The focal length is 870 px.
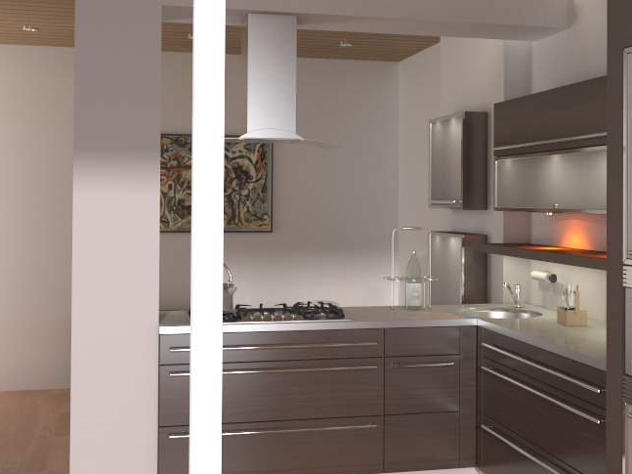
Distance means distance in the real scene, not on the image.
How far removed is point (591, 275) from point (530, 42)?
1.47 m

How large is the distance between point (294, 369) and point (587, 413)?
4.68 feet

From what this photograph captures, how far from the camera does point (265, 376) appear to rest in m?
4.21

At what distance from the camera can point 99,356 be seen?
4.11m

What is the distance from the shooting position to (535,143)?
4.23 m

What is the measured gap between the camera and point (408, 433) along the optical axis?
14.4 ft

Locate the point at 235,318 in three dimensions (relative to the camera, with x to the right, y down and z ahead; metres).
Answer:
(-0.39, 0.40, 4.27)

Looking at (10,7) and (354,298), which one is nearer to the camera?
(10,7)

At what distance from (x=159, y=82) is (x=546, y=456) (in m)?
2.43

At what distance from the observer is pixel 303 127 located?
7.26 metres

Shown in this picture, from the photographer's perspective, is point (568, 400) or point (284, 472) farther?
point (284, 472)

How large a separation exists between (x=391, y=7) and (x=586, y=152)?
125 centimetres

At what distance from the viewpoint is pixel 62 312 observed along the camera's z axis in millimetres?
6901

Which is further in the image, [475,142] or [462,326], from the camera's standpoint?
[475,142]

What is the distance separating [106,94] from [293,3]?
101 centimetres

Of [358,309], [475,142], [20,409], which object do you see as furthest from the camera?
[20,409]

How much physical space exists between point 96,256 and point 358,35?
2.97 m

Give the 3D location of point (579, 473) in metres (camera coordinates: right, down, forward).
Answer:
(1.04, 0.93, 3.46)

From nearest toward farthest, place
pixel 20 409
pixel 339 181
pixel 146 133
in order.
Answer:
pixel 146 133 < pixel 20 409 < pixel 339 181

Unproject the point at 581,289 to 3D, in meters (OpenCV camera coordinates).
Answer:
(1.38, 0.27, 4.51)

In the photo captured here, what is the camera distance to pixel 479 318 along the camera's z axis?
14.6 ft

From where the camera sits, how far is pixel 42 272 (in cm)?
686

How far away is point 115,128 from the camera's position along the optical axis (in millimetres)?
4075
